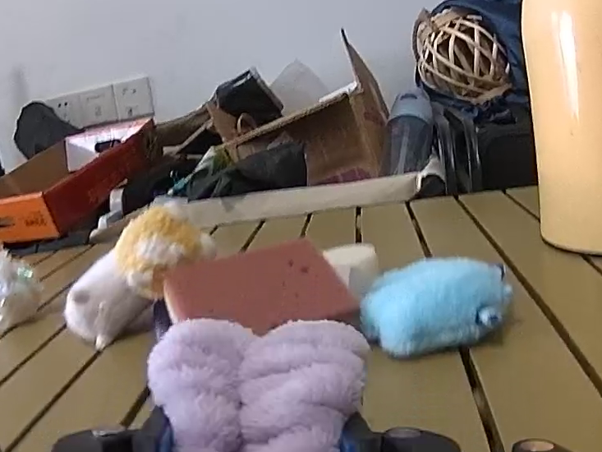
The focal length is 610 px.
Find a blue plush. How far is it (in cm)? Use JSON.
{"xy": [434, 304], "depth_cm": 31.5}
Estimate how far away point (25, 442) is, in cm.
30.0
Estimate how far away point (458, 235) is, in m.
0.54
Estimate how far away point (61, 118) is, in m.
1.29
